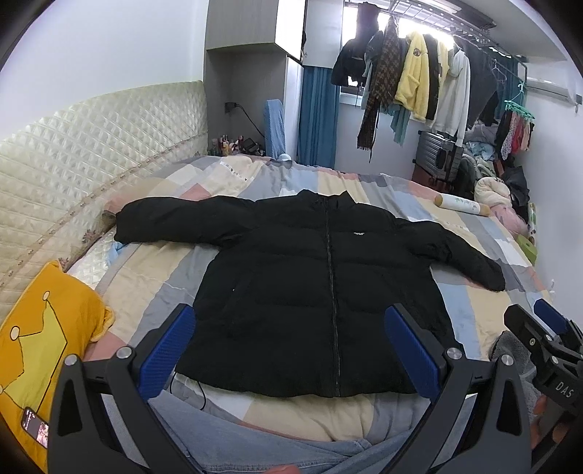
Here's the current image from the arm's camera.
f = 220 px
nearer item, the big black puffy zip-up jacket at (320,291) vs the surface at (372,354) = The surface at (372,354).
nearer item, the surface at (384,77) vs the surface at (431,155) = The surface at (384,77).
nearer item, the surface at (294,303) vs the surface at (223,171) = The surface at (294,303).
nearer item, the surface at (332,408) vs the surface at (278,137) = The surface at (332,408).
